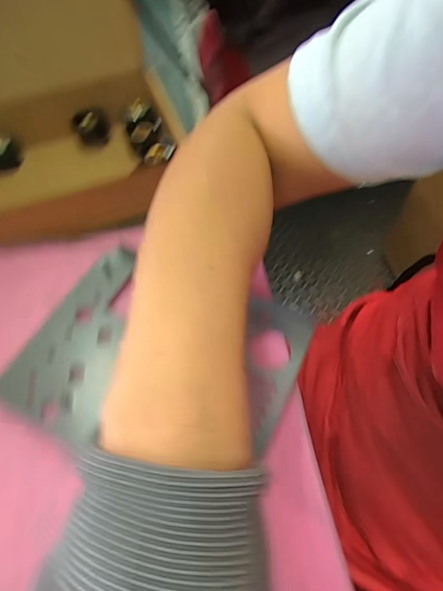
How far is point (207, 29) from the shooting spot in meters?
0.830

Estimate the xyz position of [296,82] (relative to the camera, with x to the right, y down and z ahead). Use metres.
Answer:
(0.043, -0.121, 0.220)

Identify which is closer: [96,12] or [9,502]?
[9,502]

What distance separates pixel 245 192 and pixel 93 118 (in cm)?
30.1

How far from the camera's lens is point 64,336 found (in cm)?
29.3

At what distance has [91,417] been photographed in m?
0.257

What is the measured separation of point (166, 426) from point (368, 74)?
0.193m

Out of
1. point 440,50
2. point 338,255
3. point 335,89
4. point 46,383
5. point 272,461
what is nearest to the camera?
point 440,50

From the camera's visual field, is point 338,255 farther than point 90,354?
Yes

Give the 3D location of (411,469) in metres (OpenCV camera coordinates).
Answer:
(0.151, 0.139, 0.307)

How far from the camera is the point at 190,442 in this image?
12.0 centimetres

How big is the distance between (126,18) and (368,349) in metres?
0.414

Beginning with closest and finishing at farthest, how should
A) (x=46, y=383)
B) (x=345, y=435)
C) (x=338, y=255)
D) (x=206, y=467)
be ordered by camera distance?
(x=206, y=467)
(x=46, y=383)
(x=345, y=435)
(x=338, y=255)

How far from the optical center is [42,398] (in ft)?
0.868

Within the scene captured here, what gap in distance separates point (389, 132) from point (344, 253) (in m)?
1.156

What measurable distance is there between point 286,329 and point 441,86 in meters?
0.174

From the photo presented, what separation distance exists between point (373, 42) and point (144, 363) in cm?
19.1

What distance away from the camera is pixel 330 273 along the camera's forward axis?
1267 millimetres

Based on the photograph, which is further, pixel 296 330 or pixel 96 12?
pixel 96 12

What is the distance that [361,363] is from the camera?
1.236 feet

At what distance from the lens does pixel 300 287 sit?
1259mm

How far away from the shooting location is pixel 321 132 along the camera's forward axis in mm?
214

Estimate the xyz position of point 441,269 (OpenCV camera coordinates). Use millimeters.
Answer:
(142, -17, 250)
